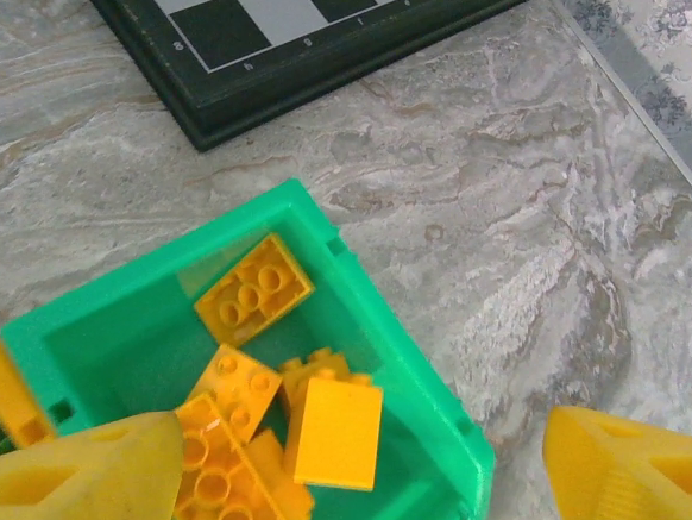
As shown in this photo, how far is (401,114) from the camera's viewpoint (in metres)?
0.32

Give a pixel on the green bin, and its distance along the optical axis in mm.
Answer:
(112, 338), 195 mm

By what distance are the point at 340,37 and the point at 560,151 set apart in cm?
18.9

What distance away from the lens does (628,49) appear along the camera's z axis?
448 mm

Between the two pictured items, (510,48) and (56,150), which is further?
(510,48)

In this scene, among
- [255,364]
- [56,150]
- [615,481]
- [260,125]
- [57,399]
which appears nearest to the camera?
[615,481]

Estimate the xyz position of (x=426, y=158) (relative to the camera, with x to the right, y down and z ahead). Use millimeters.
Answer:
(54, -68, 315)

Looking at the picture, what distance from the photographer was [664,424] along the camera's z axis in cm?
30.2

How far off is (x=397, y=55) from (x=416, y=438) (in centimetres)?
25.3

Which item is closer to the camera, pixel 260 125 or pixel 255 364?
pixel 255 364

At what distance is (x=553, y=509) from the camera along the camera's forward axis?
0.27 m

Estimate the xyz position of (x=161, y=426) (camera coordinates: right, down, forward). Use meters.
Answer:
(-0.034, 0.030, 0.085)

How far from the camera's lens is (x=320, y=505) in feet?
0.76

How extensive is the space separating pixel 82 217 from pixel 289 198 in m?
0.13

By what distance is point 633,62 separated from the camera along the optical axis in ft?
1.47

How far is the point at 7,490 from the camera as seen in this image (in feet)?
0.22

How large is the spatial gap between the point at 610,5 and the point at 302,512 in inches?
20.04

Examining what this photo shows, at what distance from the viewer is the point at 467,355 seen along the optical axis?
0.28 meters
